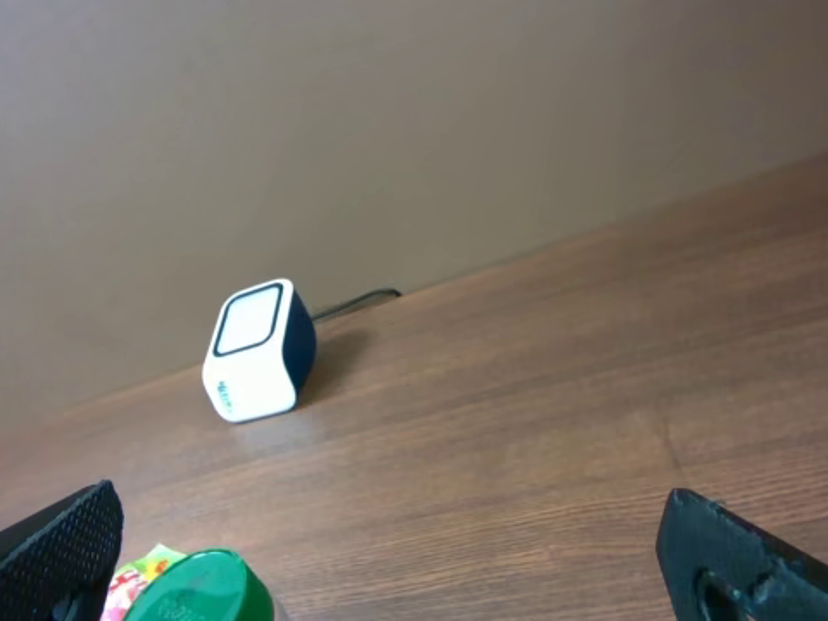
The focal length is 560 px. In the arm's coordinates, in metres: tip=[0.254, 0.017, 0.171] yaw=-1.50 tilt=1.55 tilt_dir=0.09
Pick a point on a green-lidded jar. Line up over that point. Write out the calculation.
Green-lidded jar: at (209, 589)
Where the gripper would land: below the picture
Offset right in the picture: about -0.126 m
Offset up in the picture: about 0.089 m
Picture right, in the arm's axes = (cos(yaw), sin(yaw)) = (cos(-1.50), sin(-1.50)) = (0.071, -0.997)
Picture up, in the arm's axes = (-sin(yaw), cos(yaw)) = (0.997, 0.071)
Move = offset right * picture right + offset up * picture up = -0.126 * (0.071, -0.997) + 0.089 * (0.997, 0.071) = (0.080, 0.132) m
Target = tip + move = (0.254, 0.017) + (0.080, 0.132) = (0.334, 0.149) m
Length of the move = sqrt(0.080^2 + 0.132^2) = 0.154 m
Lined up to begin with (within 0.02 m)? 0.154 >= 0.02, so no
